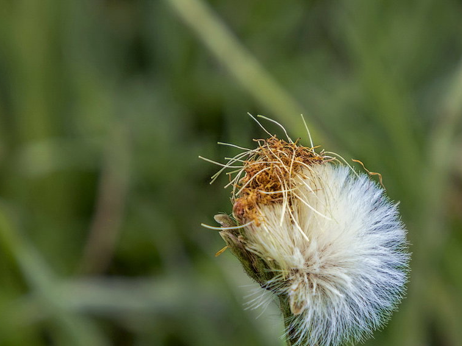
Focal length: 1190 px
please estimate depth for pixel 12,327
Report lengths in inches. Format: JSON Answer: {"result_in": 10.6}
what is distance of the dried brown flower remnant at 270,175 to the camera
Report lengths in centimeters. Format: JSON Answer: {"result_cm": 12.3}
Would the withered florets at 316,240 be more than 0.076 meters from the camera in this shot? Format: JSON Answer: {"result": true}
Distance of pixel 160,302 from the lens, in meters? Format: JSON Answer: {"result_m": 0.270}
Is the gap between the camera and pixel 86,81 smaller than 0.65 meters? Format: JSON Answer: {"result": true}
